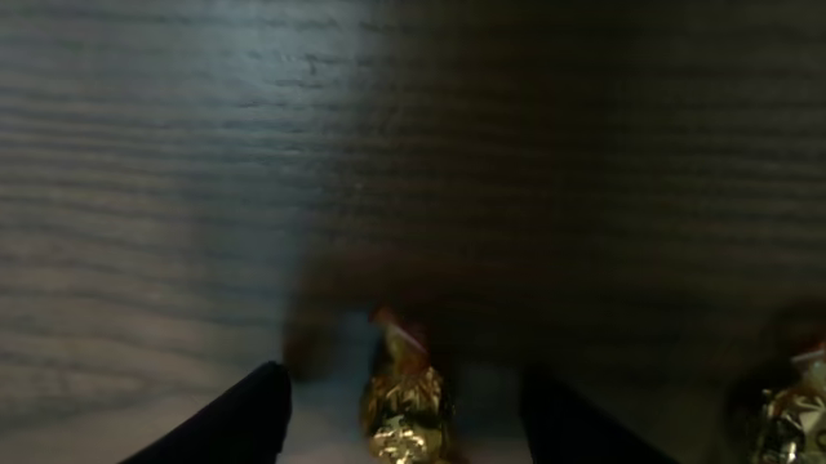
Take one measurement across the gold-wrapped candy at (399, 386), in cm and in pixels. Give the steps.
Actual size ≈ 1.6 cm
Endpoints: (367, 386), (444, 386)
Size in the image = 444 - 367 = 77 px
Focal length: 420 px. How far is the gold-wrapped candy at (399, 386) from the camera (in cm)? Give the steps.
Depth = focal length * actual size / size in the image = 420 * 1.6 / 77 = 8.7 cm
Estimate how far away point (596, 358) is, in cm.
9.2
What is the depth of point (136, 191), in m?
0.086
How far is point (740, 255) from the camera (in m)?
0.082
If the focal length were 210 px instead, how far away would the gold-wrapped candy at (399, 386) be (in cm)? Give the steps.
Depth = focal length * actual size / size in the image = 210 * 1.6 / 77 = 4.4 cm
